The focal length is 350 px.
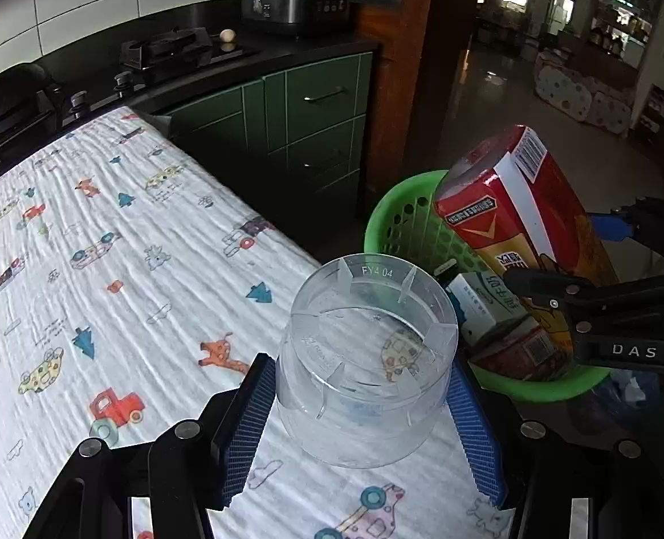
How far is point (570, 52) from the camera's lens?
124.48 inches

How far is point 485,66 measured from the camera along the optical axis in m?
3.54

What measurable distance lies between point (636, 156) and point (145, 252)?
401.3cm

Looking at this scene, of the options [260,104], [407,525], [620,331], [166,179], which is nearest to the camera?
[620,331]

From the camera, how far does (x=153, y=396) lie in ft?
0.59

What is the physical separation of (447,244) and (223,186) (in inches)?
11.04

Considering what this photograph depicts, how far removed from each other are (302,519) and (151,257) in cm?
21.6

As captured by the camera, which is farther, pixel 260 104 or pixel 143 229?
pixel 260 104

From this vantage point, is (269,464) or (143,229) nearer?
(269,464)

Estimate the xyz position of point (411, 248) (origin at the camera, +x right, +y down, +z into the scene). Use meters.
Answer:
(0.094, -0.025, 0.412)

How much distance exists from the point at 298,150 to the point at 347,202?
1.243 feet

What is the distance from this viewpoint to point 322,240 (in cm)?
128.6

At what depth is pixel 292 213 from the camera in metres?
1.07

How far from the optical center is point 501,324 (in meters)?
0.31

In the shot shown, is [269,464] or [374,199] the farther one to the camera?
[374,199]

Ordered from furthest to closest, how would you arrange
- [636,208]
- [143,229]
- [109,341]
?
1. [143,229]
2. [109,341]
3. [636,208]

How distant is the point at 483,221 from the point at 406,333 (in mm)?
104

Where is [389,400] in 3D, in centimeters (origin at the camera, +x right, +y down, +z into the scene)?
(1.5, 3.4, 8.7)

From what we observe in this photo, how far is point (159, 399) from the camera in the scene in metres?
0.18

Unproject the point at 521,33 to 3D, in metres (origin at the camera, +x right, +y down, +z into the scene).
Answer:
(2.715, -3.522, 3.770)

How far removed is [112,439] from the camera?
6.29 inches

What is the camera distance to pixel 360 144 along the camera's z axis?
1.13 metres

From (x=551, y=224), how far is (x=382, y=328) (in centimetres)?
12.0
